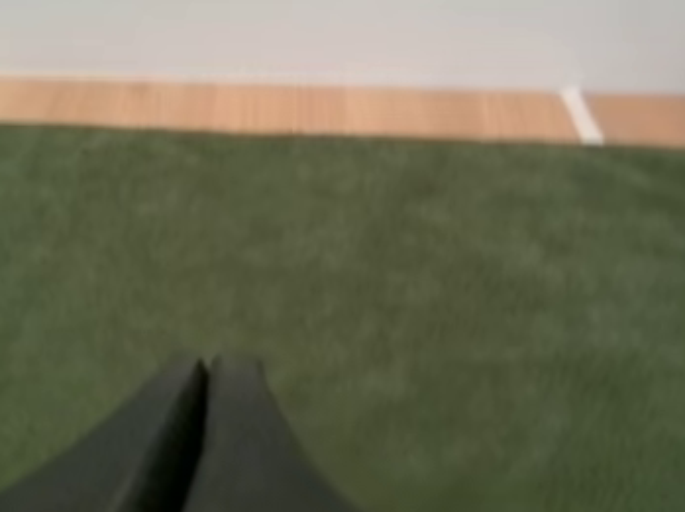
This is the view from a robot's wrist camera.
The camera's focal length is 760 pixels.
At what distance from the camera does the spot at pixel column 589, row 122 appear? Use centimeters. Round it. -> 50 cm
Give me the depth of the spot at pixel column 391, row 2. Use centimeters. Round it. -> 44 cm
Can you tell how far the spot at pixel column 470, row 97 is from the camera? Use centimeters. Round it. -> 51 cm
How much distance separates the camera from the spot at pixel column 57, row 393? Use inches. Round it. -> 13 in
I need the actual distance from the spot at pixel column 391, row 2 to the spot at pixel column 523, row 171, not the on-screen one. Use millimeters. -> 130 mm
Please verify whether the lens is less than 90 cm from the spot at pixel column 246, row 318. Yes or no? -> Yes
